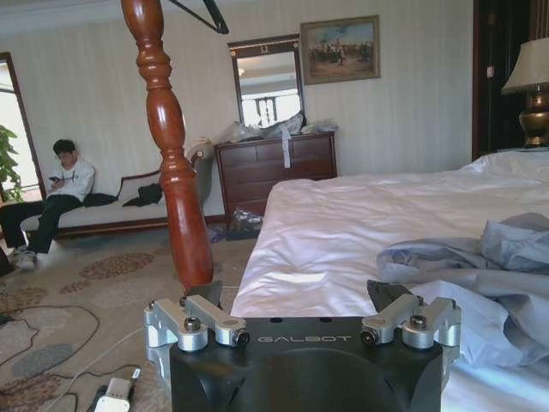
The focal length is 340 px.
Can you tell me which is farther away, the surface at (365, 139) or the post at (176, 164)?
(a) the surface at (365, 139)
(b) the post at (176, 164)
Answer:
(a)
What is the depth value of the surface at (75, 45)?
(a) 3.63 m
(b) 0.79 m
(c) 7.77 m
(d) 1.70 m
Answer:
(a)
What is the distance between the camera and the surface at (126, 248)?
(a) 3.30 m
(b) 1.94 m
Answer:
(a)
Tell me if the surface at (256, 195) is nearer to the camera than 1 m.
(a) No
(b) Yes
Answer:
(a)
